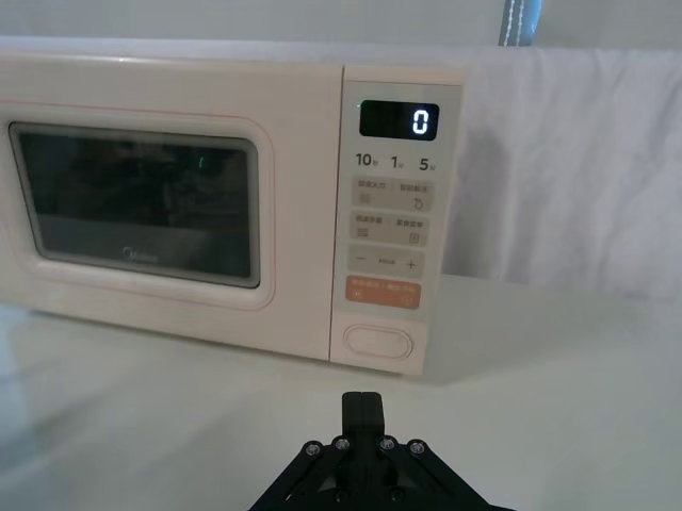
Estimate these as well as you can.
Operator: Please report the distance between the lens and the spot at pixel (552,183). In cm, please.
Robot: 60.6 centimetres
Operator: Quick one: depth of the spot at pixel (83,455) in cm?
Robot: 28.2 centimetres
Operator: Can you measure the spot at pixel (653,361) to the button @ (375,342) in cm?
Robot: 29.8 centimetres
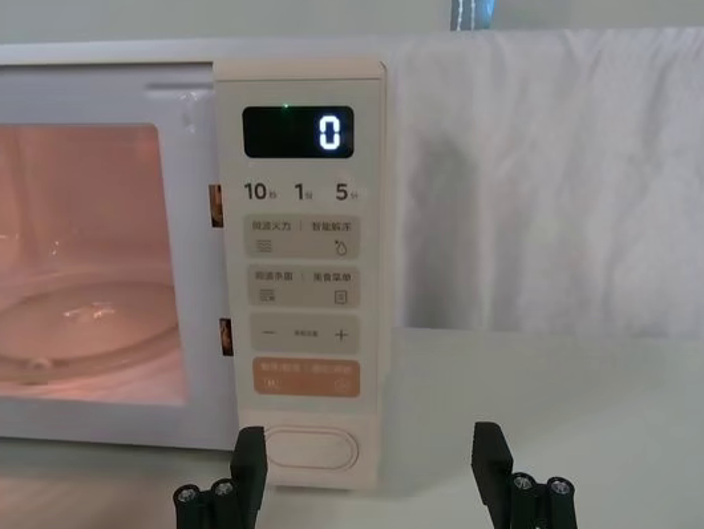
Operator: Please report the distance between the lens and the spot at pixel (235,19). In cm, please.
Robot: 77.0 centimetres
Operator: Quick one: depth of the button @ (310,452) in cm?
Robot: 30.3 centimetres
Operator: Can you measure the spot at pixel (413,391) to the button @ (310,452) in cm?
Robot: 15.3 centimetres
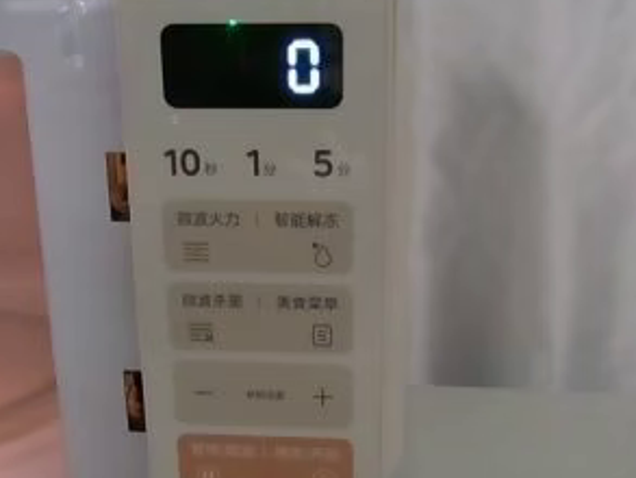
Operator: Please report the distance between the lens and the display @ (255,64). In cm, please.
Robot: 25.0 centimetres
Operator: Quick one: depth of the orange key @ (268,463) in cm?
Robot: 28.4 centimetres
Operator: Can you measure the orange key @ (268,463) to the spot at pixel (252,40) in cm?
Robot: 13.7 centimetres
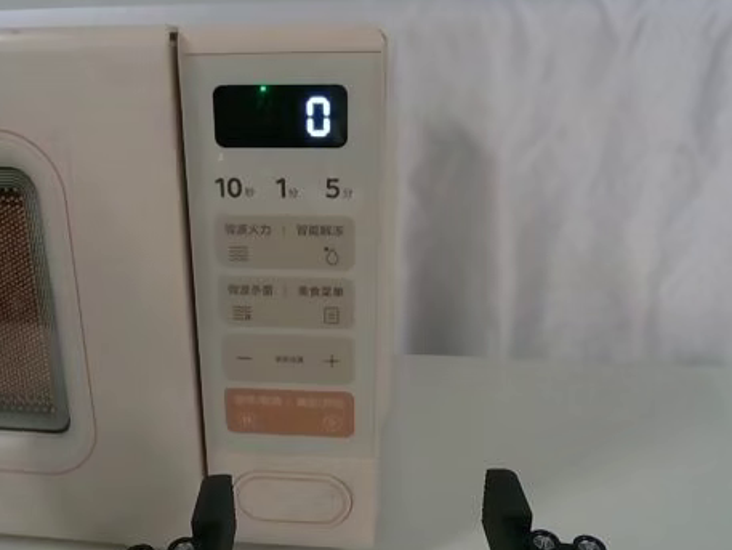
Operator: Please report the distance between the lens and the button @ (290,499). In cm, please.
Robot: 30.0 centimetres
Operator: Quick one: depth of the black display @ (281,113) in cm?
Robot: 24.5 centimetres
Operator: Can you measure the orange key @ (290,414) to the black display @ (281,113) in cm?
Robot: 13.3 centimetres
